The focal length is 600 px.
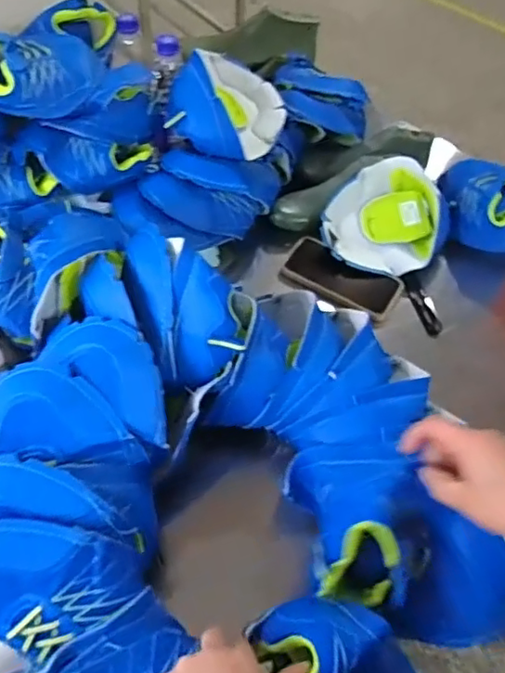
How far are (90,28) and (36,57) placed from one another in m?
0.233

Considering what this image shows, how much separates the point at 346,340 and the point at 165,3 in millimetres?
1311

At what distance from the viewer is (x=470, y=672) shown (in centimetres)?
126.1

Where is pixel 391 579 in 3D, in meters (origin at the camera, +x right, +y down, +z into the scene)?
(0.117, 0.205, 0.525)

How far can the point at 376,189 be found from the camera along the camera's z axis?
34.65 inches

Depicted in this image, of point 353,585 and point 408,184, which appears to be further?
point 408,184

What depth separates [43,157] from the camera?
0.735 metres

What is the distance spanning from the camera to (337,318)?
70.0 cm

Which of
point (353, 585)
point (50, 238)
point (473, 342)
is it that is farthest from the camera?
point (473, 342)

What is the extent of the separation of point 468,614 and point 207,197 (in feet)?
1.858

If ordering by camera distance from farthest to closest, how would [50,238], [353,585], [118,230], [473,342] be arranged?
[473,342] > [118,230] > [50,238] > [353,585]

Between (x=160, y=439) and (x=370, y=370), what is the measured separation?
226 mm

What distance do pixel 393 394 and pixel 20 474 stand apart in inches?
14.21

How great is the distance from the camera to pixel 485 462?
0.465 metres

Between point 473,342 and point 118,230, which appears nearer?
point 118,230

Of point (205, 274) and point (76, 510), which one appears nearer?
point (76, 510)

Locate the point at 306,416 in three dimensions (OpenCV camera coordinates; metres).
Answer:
(0.056, 0.081, 0.629)

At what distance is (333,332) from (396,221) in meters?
0.292

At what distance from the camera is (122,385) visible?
550mm

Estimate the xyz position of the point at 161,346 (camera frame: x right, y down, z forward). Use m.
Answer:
(-0.090, 0.009, 0.588)

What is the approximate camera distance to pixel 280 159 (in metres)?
0.860

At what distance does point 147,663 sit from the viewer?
46.4 centimetres

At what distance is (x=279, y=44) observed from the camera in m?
1.131
